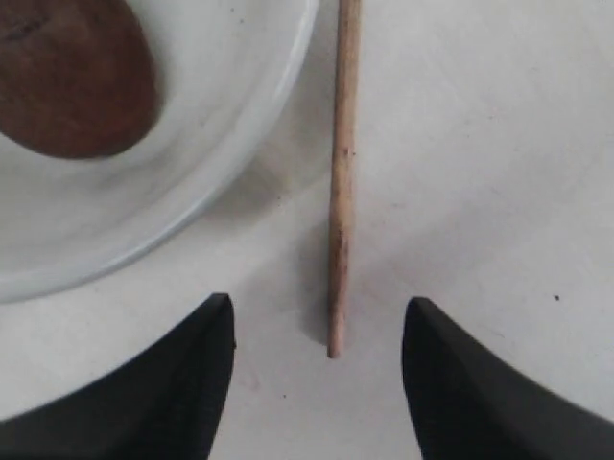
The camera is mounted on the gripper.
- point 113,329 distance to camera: 0.142 meters.
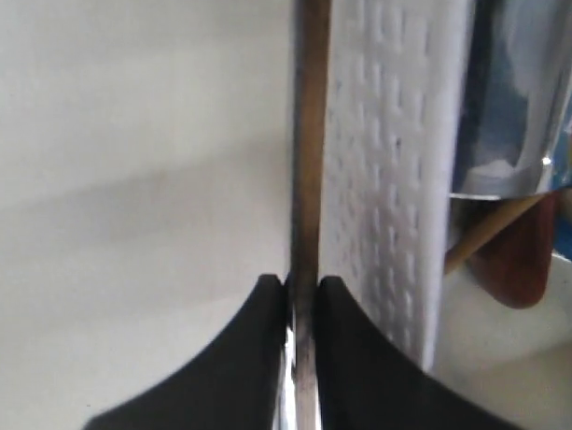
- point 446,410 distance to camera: 0.062 meters.
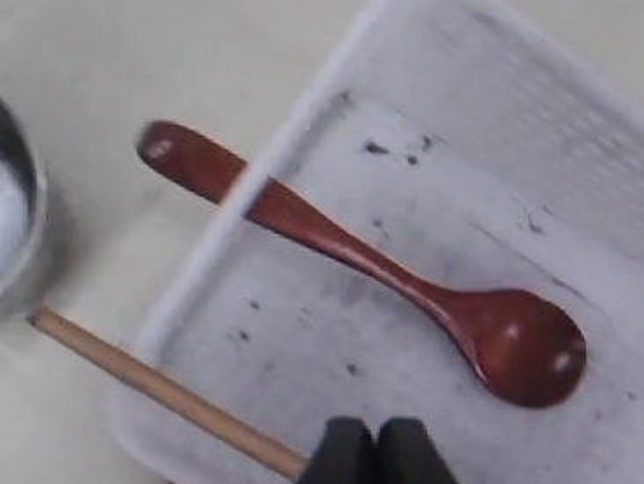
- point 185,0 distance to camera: 0.303 meters.
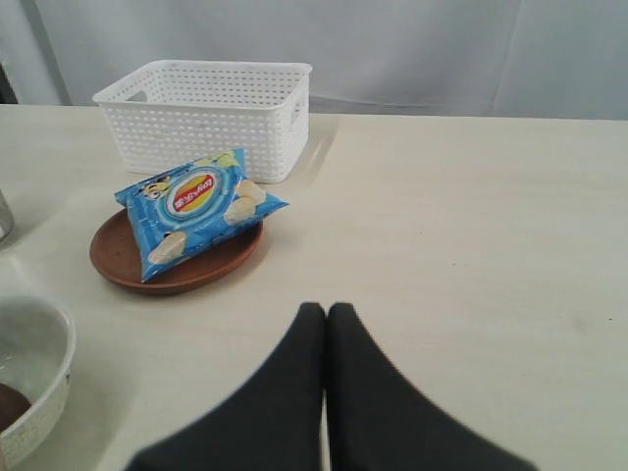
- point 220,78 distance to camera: 0.617 meters.
